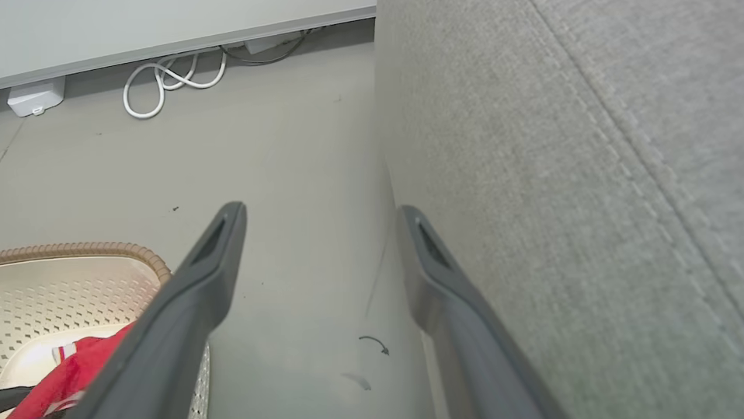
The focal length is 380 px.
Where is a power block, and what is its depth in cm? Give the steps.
Position in the image: (36, 97)
Edge pixels: (8, 104), (63, 93)
Span in the image = √((63 − 8)² + (104 − 93)²) = 56 px
True span ≈ 10.0 cm
Distance from the camera = focal length × true span ÷ span in the image = 380 × 10.0 ÷ 56 = 67.9 cm
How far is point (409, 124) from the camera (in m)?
0.24
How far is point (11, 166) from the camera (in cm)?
63.1
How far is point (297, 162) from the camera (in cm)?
55.6
